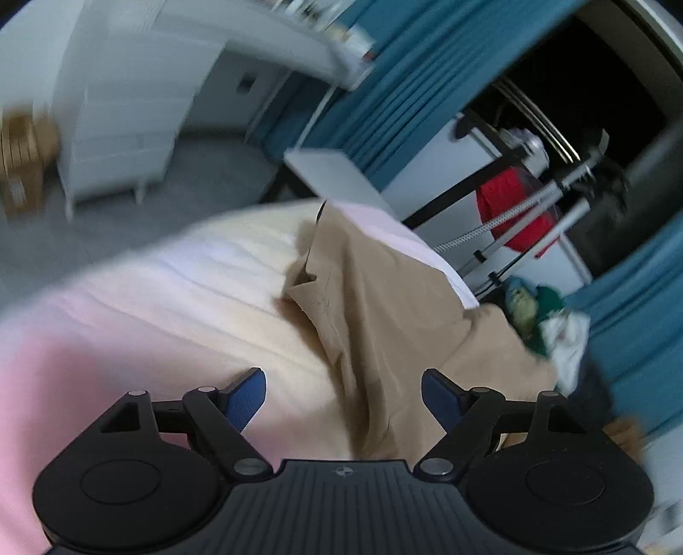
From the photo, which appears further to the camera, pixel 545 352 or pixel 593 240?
pixel 593 240

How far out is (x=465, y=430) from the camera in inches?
2.84

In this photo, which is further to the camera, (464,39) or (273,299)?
(464,39)

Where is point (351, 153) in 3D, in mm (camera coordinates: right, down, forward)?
(31, -795, 1664)

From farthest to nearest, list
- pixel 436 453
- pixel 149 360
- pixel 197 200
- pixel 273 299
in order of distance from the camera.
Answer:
pixel 197 200 > pixel 273 299 > pixel 149 360 > pixel 436 453

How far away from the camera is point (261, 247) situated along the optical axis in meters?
0.259

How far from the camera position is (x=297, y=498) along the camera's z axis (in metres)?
0.051

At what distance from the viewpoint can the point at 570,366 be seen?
3.075 ft

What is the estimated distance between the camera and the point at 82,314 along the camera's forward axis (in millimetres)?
142

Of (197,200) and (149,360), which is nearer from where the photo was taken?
(149,360)

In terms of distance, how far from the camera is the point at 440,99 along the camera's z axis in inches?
53.34

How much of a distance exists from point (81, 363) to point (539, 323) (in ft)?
4.191

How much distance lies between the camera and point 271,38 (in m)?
0.753

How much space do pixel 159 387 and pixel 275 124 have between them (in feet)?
6.257

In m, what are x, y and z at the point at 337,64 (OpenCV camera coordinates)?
(-0.041, -0.996, 1.107)

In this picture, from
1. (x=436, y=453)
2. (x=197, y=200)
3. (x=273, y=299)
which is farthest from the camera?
(x=197, y=200)

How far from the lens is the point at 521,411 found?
8.1 cm

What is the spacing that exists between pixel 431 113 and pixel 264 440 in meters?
1.673

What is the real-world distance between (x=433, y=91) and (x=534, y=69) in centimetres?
70.3

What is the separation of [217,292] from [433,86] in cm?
165.7

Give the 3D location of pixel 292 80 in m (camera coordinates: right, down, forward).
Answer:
(-0.311, -1.230, 1.501)

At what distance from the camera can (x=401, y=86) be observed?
1.423 metres

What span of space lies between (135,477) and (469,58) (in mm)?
1843
